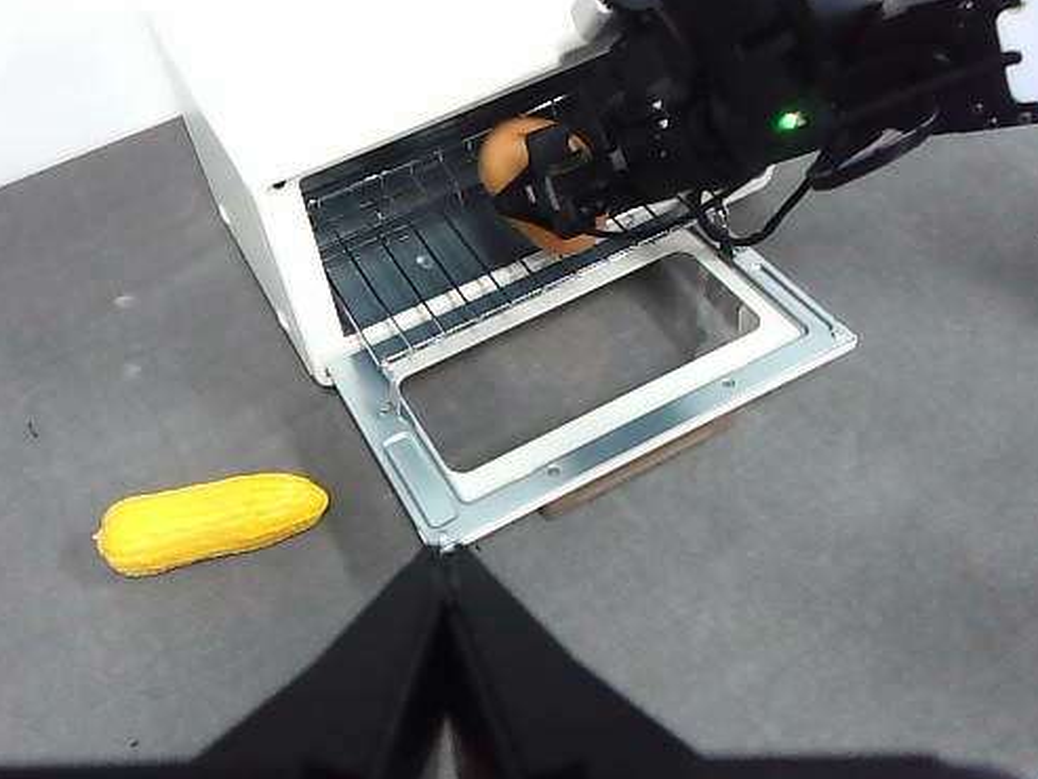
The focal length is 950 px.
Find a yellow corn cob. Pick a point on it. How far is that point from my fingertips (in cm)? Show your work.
Where the fingertips would meet: pixel (450, 612), depth ≈ 12.3 cm
Yellow corn cob: pixel (154, 533), depth ≈ 55.8 cm
Ahead = object depth − fingertip depth = 55.8 − 12.3 = 43.5 cm
Right of the fingertips ≈ -16.9 cm
Down from the fingertips ≈ 5.8 cm
Straight-line distance = √(ahead² + right² + down²) = √(43.5² + (-16.9)² + 5.8²) = 47.0 cm
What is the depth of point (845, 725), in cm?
49.0
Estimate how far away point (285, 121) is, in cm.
50.6
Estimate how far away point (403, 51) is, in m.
0.533
